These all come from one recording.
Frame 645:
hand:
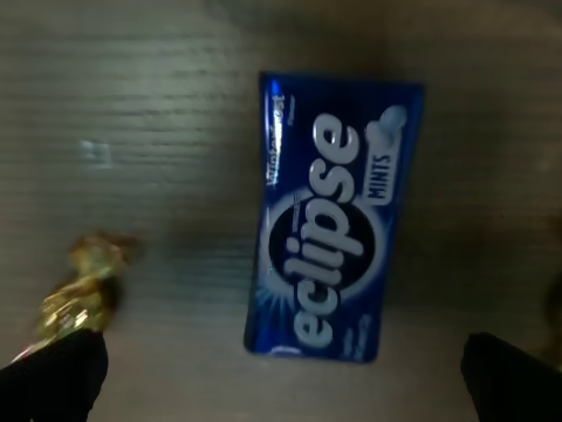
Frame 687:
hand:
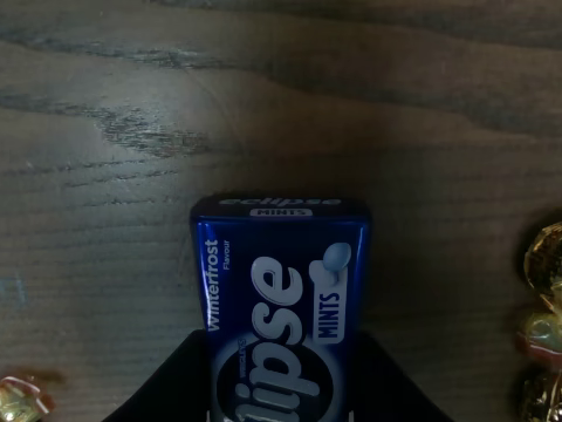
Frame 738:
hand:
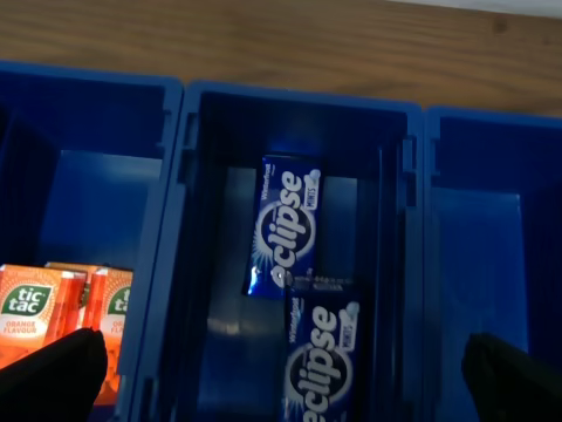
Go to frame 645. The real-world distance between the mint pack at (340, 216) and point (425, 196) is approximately 3.9 cm.
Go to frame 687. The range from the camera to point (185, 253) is 10.4 cm.
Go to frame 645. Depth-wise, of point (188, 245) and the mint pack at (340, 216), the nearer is the mint pack at (340, 216).
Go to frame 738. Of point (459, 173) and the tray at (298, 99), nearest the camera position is the tray at (298, 99).
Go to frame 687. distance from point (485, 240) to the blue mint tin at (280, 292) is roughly 6.2 cm
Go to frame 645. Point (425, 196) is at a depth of 11.5 cm.
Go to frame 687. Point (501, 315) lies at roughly 10.9 cm from the camera.
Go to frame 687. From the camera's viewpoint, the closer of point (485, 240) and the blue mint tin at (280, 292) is the blue mint tin at (280, 292).
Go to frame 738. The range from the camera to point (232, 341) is 20.7 cm.
